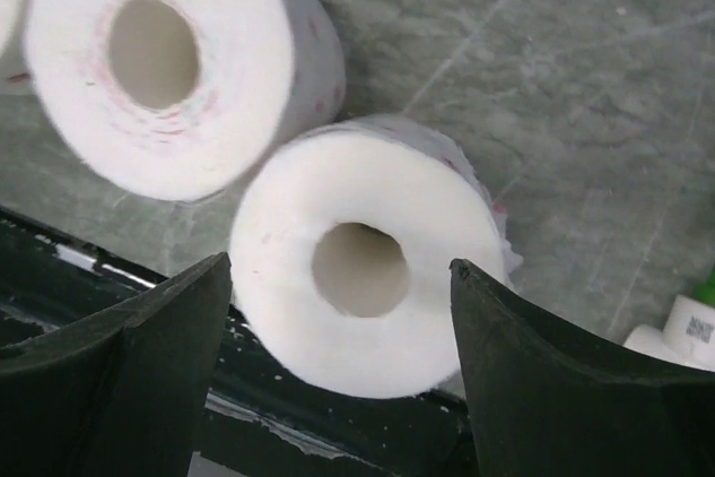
How far forward must the end effector still travel before its fingertips draw level with the plain white roll seen at (185, 58)? (Unit: inches)
3.2 inches.
How far back from the lens is the white paper roll seen at (368, 208)? (Unit: inches)
7.3 inches.
How should I move, left or right, to get my gripper in line with the white paper roll seen at (368, 208)?
Right.
Is the plain white roll seen at (185, 58) located at the right of the gripper, in this picture? True or false?
False.
